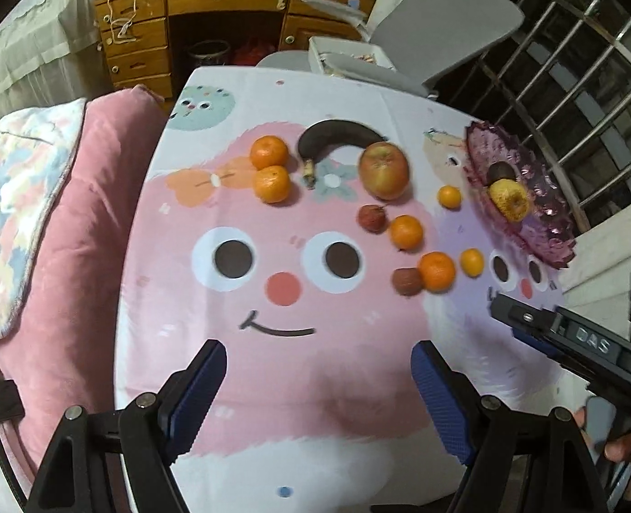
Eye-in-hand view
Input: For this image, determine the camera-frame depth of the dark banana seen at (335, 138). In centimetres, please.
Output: Somewhere near 34.0 centimetres.
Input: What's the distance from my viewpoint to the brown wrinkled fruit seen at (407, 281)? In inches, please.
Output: That's 10.8 inches.
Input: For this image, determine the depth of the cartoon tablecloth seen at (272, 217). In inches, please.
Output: Looks like 11.6 inches.
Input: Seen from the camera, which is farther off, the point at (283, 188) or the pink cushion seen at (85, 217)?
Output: The pink cushion seen at (85, 217) is further.
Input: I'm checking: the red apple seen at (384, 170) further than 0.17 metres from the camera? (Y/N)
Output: Y
